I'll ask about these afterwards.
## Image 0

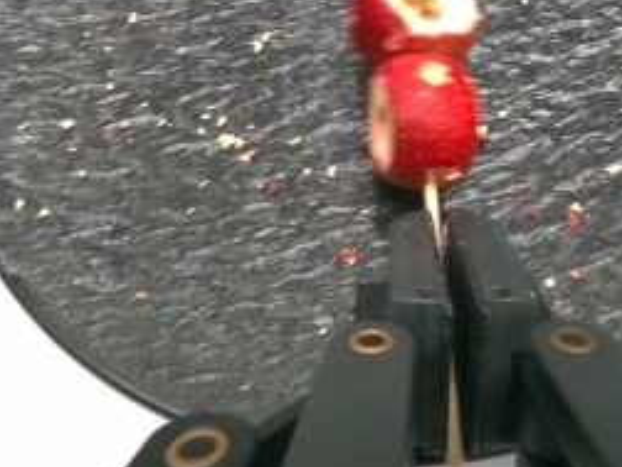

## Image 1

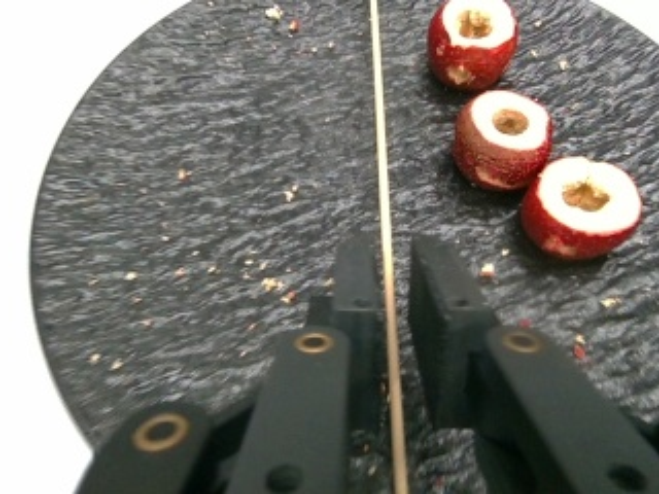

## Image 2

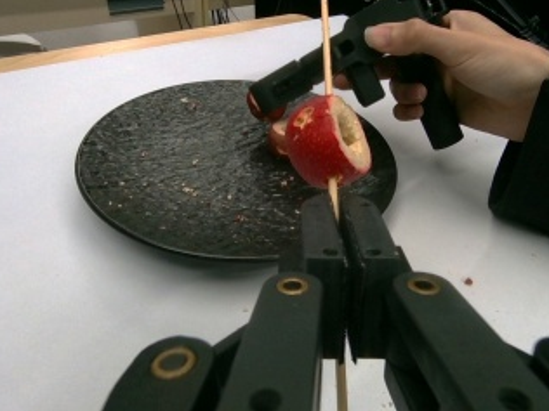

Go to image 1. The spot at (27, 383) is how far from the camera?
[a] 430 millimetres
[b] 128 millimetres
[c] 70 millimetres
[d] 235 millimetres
[b] 128 millimetres
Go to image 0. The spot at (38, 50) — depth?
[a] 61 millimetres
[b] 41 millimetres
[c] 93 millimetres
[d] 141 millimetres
[d] 141 millimetres
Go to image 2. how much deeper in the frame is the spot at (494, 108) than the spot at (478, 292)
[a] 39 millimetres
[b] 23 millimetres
[a] 39 millimetres
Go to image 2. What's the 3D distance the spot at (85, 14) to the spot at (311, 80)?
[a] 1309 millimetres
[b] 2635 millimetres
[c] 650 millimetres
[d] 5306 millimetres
[a] 1309 millimetres
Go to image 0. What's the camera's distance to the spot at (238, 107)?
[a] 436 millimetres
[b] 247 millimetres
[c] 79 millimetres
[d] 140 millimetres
[d] 140 millimetres
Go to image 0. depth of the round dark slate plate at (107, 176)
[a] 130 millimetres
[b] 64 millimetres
[a] 130 millimetres
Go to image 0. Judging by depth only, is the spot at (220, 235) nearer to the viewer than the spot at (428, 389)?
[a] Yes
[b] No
[b] No
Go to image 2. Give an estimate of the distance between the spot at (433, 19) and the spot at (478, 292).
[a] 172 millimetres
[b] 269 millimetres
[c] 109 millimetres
[a] 172 millimetres
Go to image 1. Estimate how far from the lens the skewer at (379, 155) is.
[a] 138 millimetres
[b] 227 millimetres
[a] 138 millimetres
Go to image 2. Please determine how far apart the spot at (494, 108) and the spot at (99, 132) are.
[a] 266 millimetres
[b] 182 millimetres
[a] 266 millimetres
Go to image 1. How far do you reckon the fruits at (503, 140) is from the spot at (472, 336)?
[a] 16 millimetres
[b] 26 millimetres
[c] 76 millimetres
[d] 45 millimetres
[c] 76 millimetres
